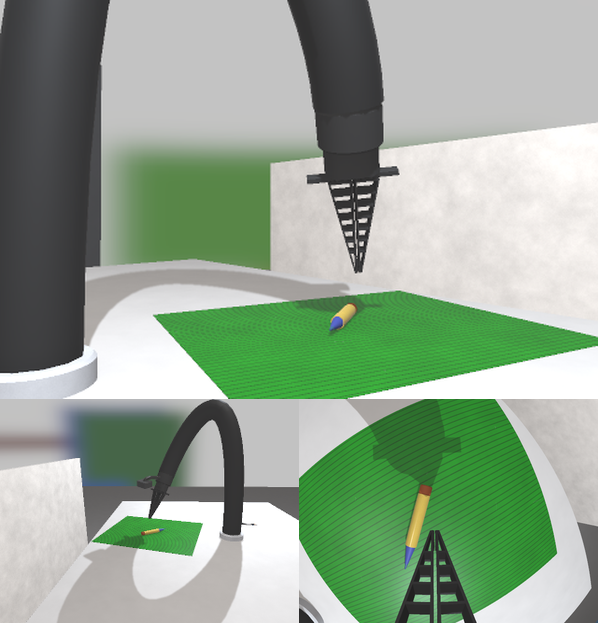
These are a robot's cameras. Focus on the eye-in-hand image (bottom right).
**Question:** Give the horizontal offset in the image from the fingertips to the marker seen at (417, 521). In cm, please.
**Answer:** For the marker seen at (417, 521): 2.0 centimeters to the left.

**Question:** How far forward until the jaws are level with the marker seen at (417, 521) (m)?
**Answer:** Approx. 0.041 meters.

